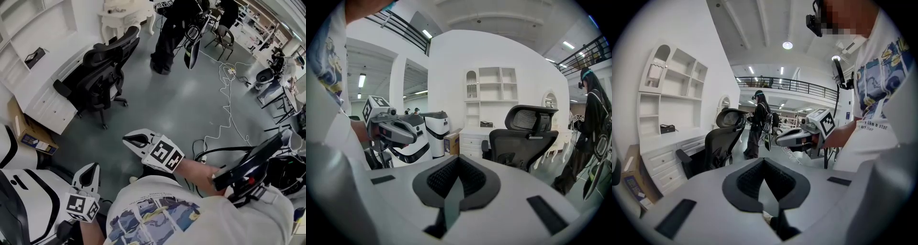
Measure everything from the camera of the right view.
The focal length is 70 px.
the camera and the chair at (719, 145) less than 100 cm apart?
Yes.
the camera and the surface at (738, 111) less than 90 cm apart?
Yes.
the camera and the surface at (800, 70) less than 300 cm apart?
No.
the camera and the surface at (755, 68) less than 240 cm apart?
No.
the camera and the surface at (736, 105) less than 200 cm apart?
No.
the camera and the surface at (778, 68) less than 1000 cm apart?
Yes.
